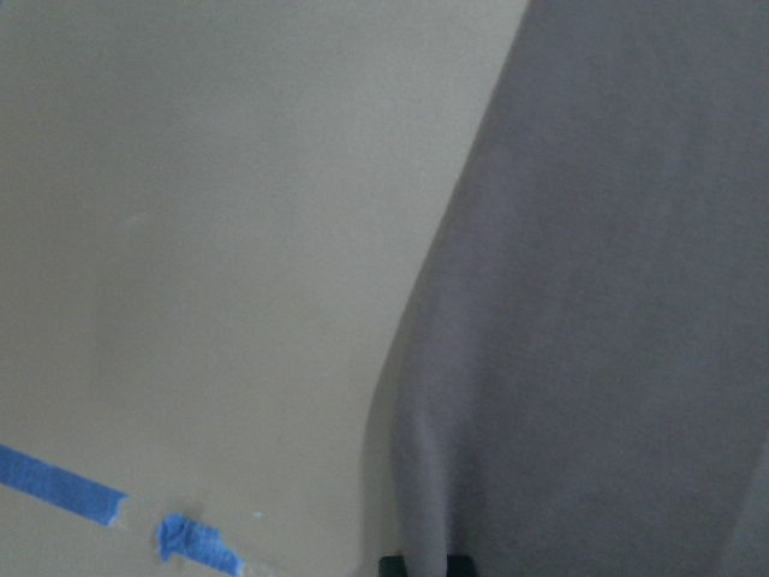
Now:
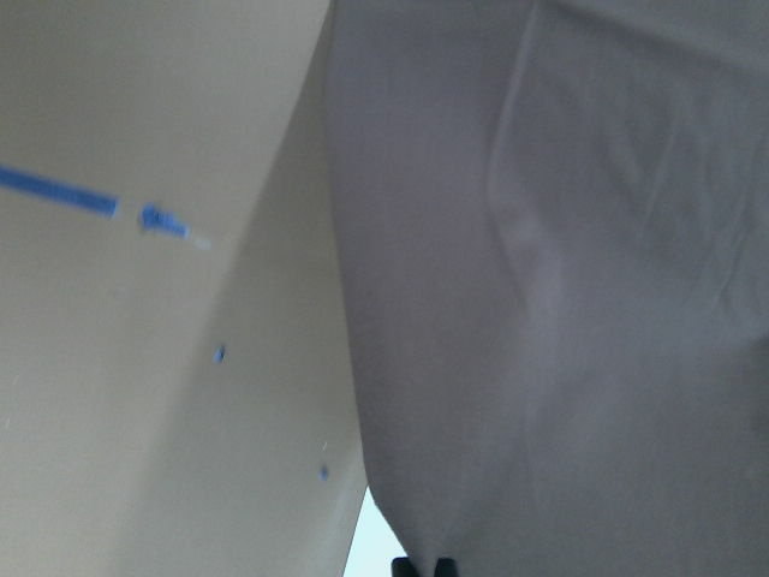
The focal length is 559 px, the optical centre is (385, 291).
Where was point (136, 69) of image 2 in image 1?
[188, 260]
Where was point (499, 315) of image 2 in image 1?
out of view
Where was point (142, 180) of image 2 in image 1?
[171, 463]
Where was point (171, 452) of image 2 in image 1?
out of view
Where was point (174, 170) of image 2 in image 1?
[232, 446]
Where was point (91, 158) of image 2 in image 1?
[88, 415]
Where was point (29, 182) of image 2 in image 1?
out of view
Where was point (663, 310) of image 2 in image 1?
out of view
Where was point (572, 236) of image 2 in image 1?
out of view
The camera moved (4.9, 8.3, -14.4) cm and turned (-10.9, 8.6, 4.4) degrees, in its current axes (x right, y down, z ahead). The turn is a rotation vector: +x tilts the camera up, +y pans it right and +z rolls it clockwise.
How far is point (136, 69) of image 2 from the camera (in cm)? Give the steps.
In image 1: (188, 260)
Lens distortion: small
With the camera's turn undone = (188, 260) rotated by (10.9, -8.6, -4.4) degrees = (74, 165)
Parallax in y = 165 − 69 = 96 px
Pixels from centre = 165 − 291 = -126 px
Depth = (focal length × move down − pixels from centre × move ahead) ÷ parallax = (559 × 8.3 − (-126) × (-14.4)) ÷ 96 = (4639.7 − 1814.4) ÷ 96 = 2825.3 ÷ 96 = 29.4 cm
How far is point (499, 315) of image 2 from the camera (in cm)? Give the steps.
In image 1: out of view, so can't triangulate
Depth ≈ 32.1 cm
